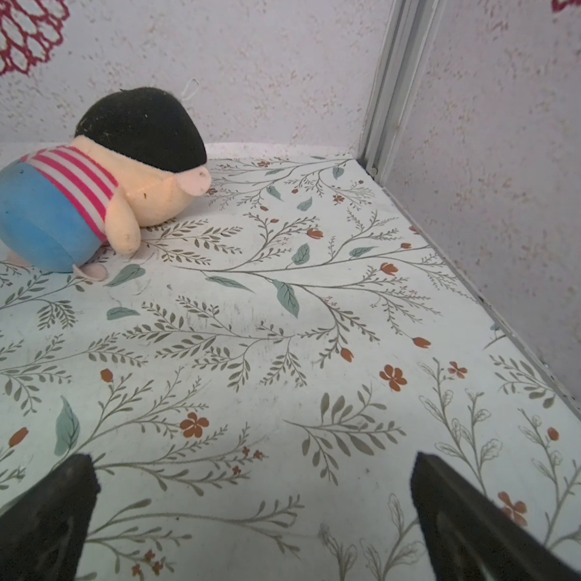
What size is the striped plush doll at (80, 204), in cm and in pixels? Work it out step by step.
Physical size: about 16.7 cm
Edges: (11, 253), (193, 124)
Size in pixels = sqrt((193 - 11)^2 + (253 - 124)^2) = 223 px
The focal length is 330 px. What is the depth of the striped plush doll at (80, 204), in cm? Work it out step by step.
Depth = focal length * physical size / size in pixels = 330 * 16.7 / 223 = 24.7 cm
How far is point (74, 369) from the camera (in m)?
0.206
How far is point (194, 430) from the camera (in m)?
0.183
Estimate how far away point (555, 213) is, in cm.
26.7
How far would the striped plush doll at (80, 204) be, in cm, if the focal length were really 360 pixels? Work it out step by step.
Depth = focal length * physical size / size in pixels = 360 * 16.7 / 223 = 27.0 cm
